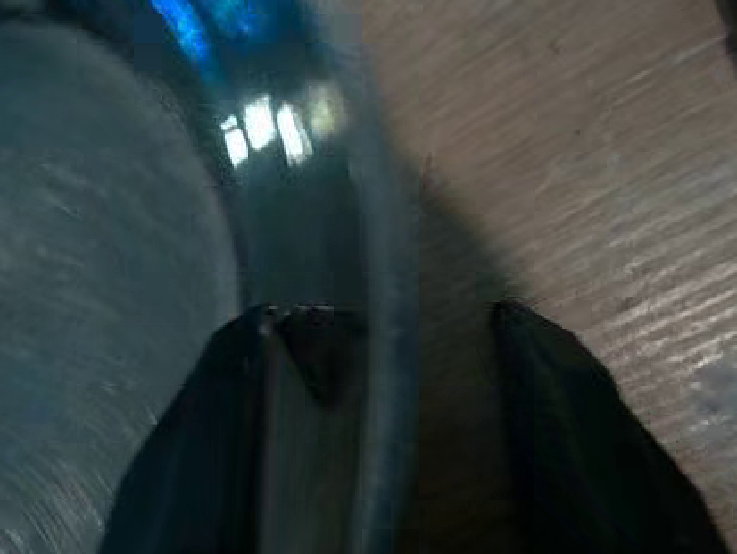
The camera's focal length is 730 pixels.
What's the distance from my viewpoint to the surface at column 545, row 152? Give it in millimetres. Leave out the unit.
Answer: 106
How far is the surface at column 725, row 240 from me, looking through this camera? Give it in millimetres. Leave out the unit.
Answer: 98
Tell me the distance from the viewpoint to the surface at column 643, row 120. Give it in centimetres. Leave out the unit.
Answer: 10.1
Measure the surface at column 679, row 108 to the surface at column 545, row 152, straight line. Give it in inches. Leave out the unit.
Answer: 0.7
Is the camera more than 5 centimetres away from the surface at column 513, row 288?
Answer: Yes
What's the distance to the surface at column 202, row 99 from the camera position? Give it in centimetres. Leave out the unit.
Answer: 10.9
